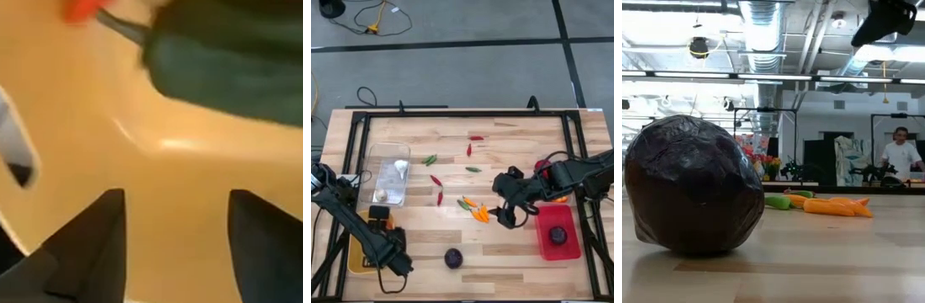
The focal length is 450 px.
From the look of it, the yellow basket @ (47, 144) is 18.2 cm from the camera.
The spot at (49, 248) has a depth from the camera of 7.6 cm.
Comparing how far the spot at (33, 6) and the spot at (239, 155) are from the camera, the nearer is the spot at (33, 6).
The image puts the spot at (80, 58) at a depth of 19.1 cm.
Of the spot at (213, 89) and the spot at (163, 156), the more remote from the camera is the spot at (163, 156).
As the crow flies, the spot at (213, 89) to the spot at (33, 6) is 7.2 cm.
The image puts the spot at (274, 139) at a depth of 20.0 cm.
